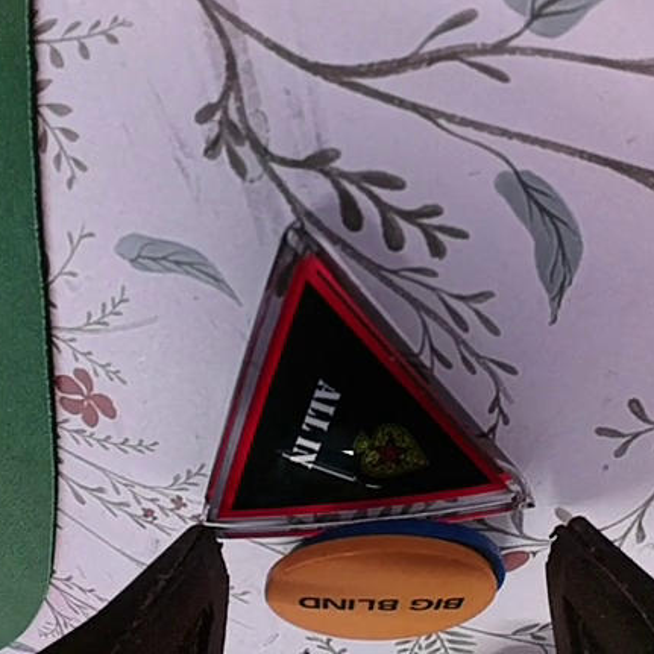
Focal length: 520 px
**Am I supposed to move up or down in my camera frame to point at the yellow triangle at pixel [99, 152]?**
There isn't a yellow triangle in this view.

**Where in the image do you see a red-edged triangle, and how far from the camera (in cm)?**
[346, 427], 9.0 centimeters

